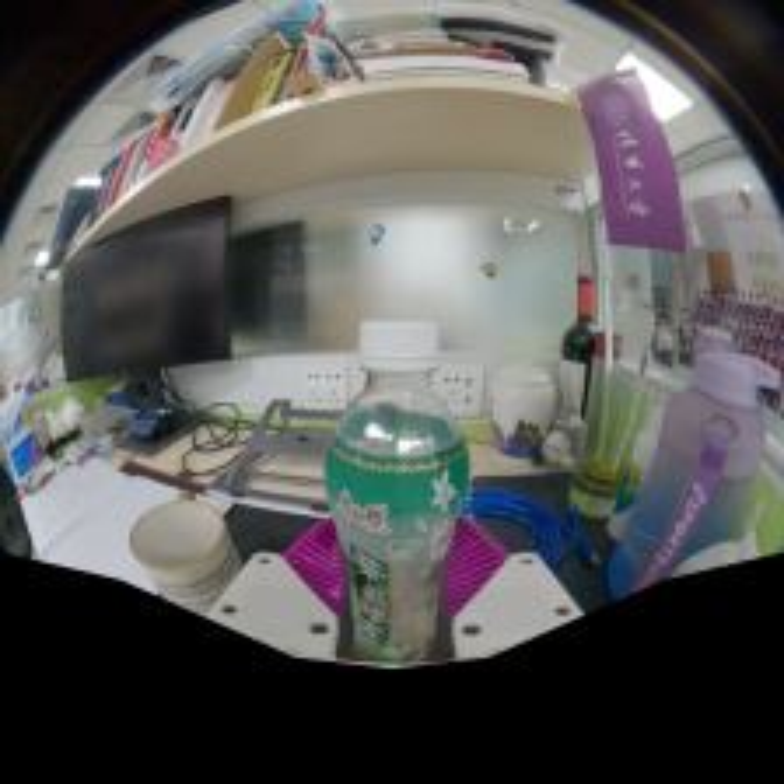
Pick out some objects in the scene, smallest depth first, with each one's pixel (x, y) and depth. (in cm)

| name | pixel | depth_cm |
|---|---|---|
| beige ceramic mug | [183, 547] | 19.1 |
| blue coiled cable | [554, 537] | 25.4 |
| white ceramic jar | [523, 397] | 37.9 |
| dark wine bottle | [579, 341] | 39.0 |

